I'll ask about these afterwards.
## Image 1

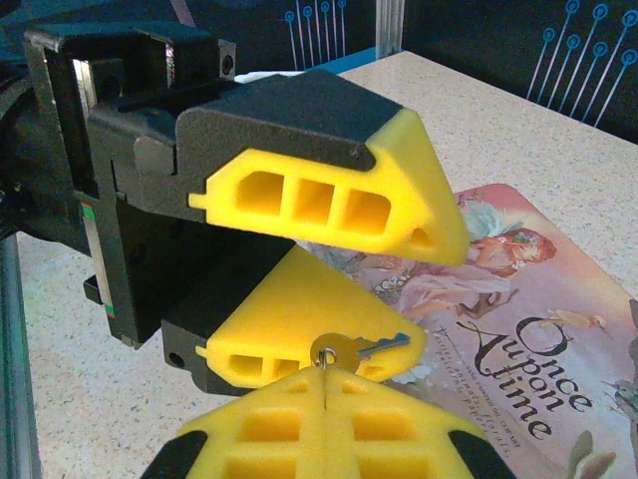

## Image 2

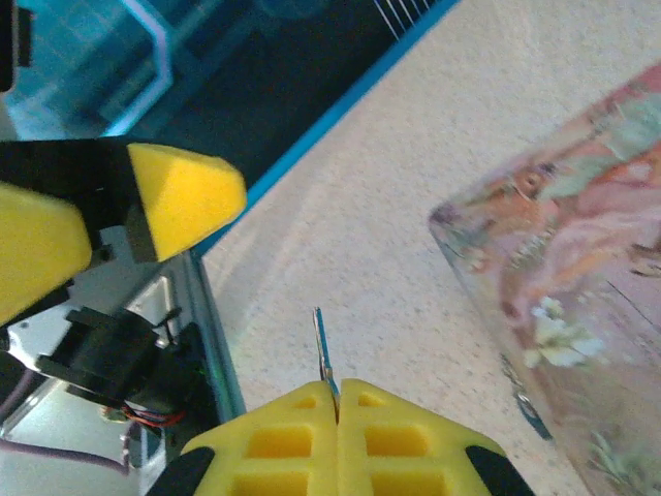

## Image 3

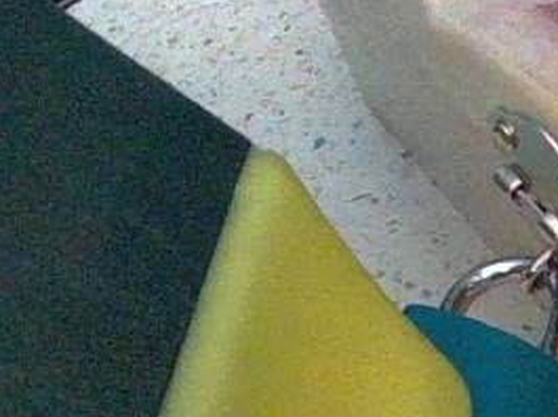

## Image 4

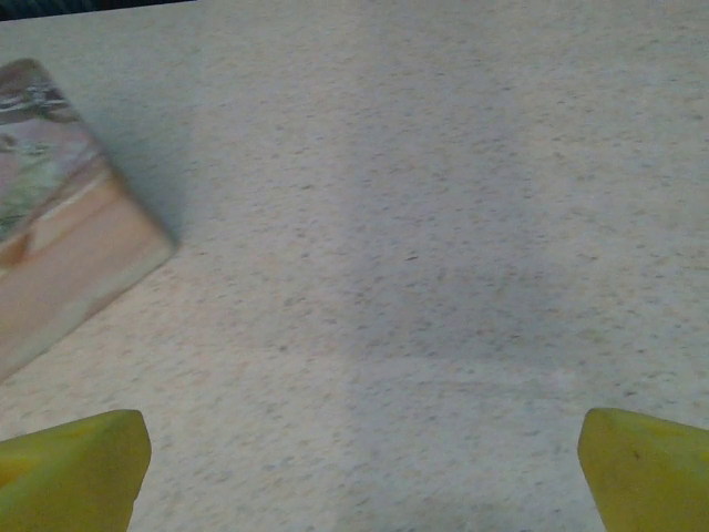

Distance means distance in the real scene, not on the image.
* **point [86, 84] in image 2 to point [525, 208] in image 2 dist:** 605mm
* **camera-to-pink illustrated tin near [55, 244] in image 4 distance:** 251mm
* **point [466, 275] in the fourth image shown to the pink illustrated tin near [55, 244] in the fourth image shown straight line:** 248mm
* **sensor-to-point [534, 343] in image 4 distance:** 250mm
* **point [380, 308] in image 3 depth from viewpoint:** 88mm
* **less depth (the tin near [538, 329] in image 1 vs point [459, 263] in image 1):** Point [459, 263] in image 1
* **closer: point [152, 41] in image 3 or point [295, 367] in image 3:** Point [295, 367] in image 3
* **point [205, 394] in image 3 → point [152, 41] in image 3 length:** 238mm
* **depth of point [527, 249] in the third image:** 152mm
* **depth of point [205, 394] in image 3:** 68mm
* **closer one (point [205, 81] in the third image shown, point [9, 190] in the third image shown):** Point [9, 190] in the third image shown
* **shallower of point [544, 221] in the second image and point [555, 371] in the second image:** Point [555, 371] in the second image
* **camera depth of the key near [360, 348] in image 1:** 115mm
